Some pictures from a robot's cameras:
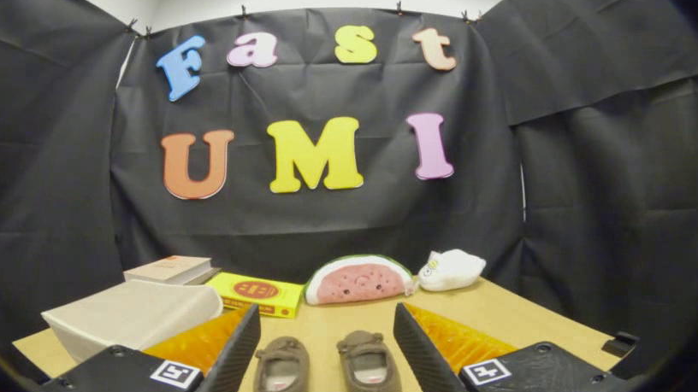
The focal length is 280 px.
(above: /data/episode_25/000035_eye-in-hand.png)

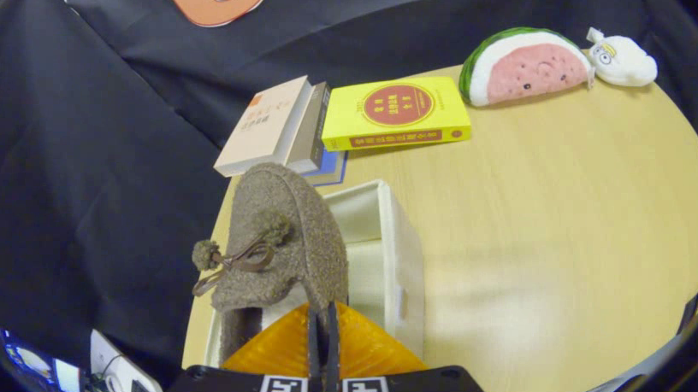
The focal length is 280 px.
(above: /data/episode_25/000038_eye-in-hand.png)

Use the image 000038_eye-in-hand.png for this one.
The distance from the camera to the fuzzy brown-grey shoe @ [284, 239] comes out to 145 mm.
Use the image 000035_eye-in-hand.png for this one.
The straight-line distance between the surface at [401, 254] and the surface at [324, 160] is 518 mm.
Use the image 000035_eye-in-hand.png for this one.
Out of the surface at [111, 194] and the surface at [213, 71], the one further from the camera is the surface at [213, 71].
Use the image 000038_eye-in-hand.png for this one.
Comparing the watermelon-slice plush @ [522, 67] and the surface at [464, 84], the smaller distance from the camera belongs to the watermelon-slice plush @ [522, 67].
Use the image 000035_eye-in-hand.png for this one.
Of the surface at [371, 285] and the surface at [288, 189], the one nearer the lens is the surface at [371, 285].
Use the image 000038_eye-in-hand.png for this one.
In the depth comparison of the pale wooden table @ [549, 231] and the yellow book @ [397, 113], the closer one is the pale wooden table.
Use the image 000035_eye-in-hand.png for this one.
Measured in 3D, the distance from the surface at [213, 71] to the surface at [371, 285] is 1234 mm.
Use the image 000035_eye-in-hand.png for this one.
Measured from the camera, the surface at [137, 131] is 971 mm away.
